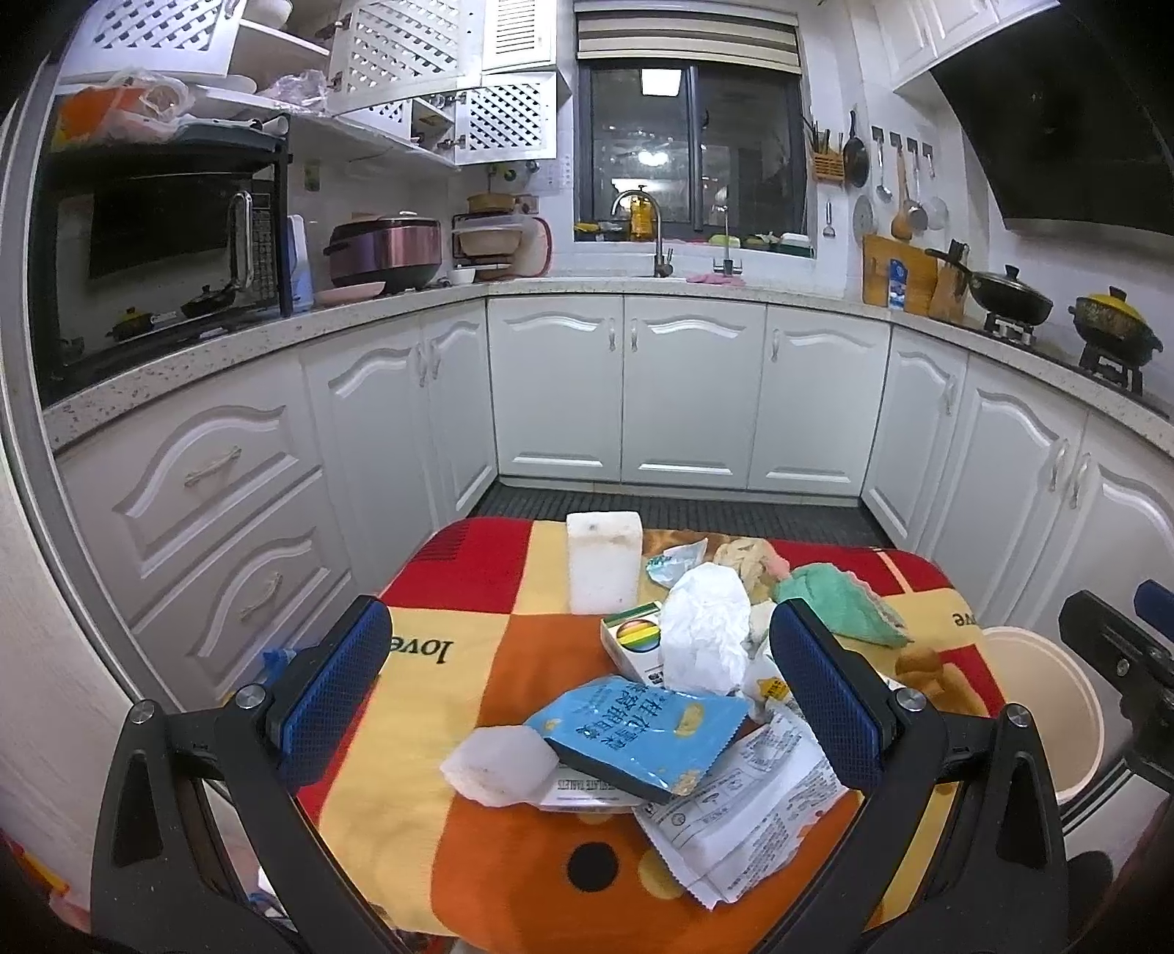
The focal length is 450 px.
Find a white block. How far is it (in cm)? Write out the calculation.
Pixel: (605, 544)
Edges: (569, 564), (641, 562)
Span in pixels = √((641 − 569)² + (564 − 562)²) = 72 px
Real span ≈ 5.4 cm
Distance = focal length × real span ÷ span in pixels = 450 × 5.4 ÷ 72 = 33.8 cm
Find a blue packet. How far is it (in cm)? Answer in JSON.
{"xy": [650, 740], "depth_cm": 21.5}
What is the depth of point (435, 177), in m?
1.439
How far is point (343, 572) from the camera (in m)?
0.763
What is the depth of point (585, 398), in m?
1.504
